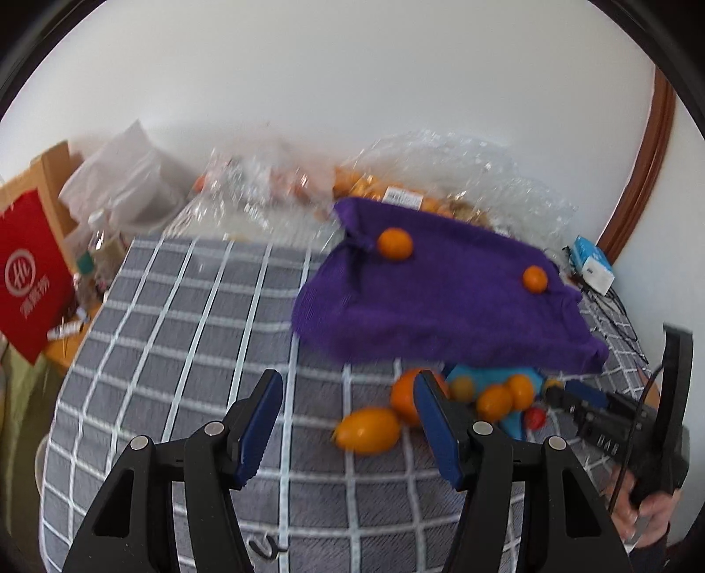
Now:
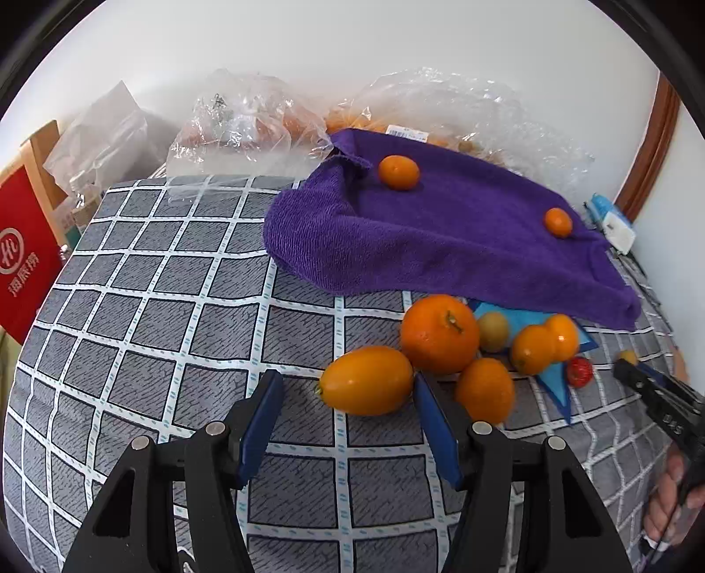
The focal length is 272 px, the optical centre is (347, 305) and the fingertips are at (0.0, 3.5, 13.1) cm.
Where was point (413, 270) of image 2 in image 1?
[402, 345]
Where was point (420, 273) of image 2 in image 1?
[408, 346]
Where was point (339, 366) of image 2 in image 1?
[347, 422]
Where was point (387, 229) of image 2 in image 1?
[384, 319]
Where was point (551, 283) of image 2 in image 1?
[515, 348]
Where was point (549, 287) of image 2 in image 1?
[513, 351]
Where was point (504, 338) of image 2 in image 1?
[469, 398]
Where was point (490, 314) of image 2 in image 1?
[459, 379]
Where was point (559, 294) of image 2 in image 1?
[523, 353]
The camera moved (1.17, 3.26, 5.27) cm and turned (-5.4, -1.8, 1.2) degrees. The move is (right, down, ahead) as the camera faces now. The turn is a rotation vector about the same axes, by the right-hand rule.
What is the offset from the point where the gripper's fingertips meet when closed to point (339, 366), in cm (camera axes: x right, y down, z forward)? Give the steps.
In image 1: (347, 422)
Lens distortion: too large to triangulate
Depth by eye ~ 11.2 cm
Right of the camera = (x - centre x) * depth / focal length = (339 - 347) * 11.2 / 272 = -0.3 cm
Down from the camera = (y - centre y) * depth / focal length = (366 - 305) * 11.2 / 272 = 2.5 cm
Offset = (right, down, depth) - fingertips = (-0.3, 2.5, 11.2) - (0.0, 3.5, 13.1) = (-0.3, -1.0, -1.9) cm
Would closing now pinch that exact spot? maybe
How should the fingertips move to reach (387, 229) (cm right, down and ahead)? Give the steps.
In image 1: (384, 319)
Lens distortion: small
Corrected for the turn = (384, 319) rotated by (5.4, 1.8, -1.2) degrees = (393, 292)
Parallax in y = 292 - 229 = 63 px
Pixels from centre = 292 - 305 = -13 px
Depth = (focal length * move down - pixels from centre * move ahead) / parallax = (272 * 3.26 - (-13) * 5.27) / 63 = (886.72 - (-68.51)) / 63 = 955.23 / 63 = 15.2 cm
Right of the camera ~ 2.3 cm
Down from the camera ~ -4.4 cm
Offset = (right, down, depth) - fingertips = (2.3, -4.4, 15.2) - (0.0, 3.5, 13.1) = (2.3, -7.9, 2.1) cm
Would closing now pinch that exact spot? no
